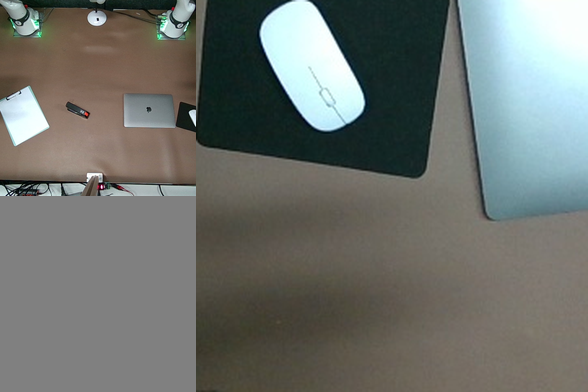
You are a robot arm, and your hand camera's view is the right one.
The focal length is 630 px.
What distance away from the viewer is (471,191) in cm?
54.5

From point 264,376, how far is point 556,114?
14.06 inches

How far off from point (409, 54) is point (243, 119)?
156 millimetres

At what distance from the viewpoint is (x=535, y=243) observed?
54.6 cm

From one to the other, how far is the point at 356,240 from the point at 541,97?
20.4 cm

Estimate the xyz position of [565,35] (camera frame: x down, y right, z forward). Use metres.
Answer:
(-0.133, 0.143, 0.503)

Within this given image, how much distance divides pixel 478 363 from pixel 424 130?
0.710 ft

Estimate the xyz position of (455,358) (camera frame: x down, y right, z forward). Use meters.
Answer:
(0.147, 0.058, 0.576)

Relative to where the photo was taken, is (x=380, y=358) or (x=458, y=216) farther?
(x=380, y=358)

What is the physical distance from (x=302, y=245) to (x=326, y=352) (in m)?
0.10

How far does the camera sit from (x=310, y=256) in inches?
22.71

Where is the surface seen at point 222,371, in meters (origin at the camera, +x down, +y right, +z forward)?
(0.163, -0.155, 0.610)

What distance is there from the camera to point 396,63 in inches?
20.95

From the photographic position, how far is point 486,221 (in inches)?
21.58

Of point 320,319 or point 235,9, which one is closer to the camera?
point 235,9

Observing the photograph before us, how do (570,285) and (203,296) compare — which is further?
(203,296)

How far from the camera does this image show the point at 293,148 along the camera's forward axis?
22.03 inches

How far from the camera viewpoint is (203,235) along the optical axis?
587 millimetres

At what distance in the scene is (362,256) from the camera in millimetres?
570

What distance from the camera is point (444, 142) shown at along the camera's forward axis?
0.54 metres

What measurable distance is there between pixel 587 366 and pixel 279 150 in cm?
33.5
